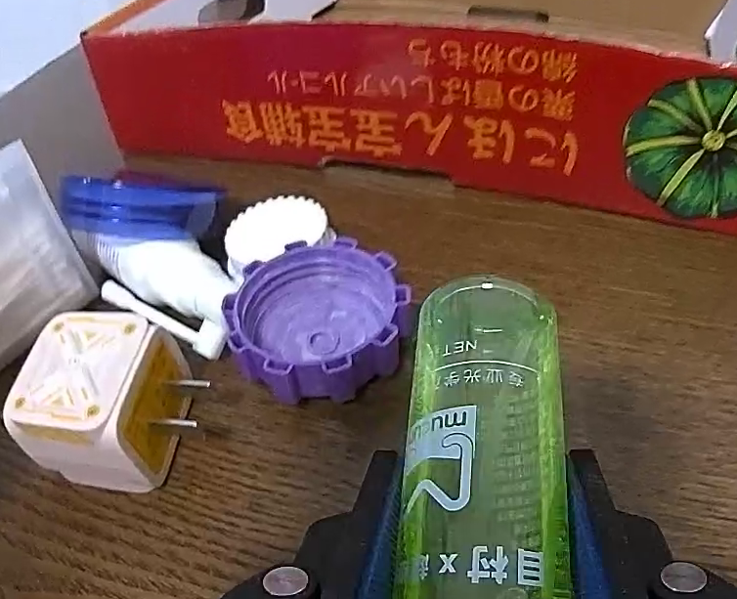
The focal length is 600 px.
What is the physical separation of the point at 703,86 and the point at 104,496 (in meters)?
0.218

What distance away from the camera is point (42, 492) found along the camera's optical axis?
158 millimetres

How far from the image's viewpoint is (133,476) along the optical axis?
14.5cm

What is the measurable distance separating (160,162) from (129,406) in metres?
0.177

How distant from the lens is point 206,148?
0.271m

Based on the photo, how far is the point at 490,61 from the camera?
0.185 m

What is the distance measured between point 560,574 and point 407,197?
16.8 centimetres

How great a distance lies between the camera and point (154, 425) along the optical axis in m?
0.150

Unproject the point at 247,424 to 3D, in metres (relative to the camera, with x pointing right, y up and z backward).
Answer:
(-0.035, -0.035, -0.166)

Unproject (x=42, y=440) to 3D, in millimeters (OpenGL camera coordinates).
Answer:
(-87, -35, -139)

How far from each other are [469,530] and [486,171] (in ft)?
0.520

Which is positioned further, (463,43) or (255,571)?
(463,43)

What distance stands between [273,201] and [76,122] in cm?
22.5

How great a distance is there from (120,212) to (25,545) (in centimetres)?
11.1

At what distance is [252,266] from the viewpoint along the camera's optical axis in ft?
0.610

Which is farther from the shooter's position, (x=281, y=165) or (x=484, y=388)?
(x=281, y=165)

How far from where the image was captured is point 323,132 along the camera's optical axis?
0.237 m

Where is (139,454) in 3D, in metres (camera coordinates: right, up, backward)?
(-0.060, -0.039, -0.143)

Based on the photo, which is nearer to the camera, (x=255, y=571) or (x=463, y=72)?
(x=255, y=571)

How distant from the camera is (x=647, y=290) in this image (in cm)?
18.0

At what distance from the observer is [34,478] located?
0.162m

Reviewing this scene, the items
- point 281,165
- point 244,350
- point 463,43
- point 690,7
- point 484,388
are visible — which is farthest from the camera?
point 690,7

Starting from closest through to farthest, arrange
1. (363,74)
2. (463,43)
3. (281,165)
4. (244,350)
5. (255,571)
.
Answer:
(255,571)
(244,350)
(463,43)
(363,74)
(281,165)
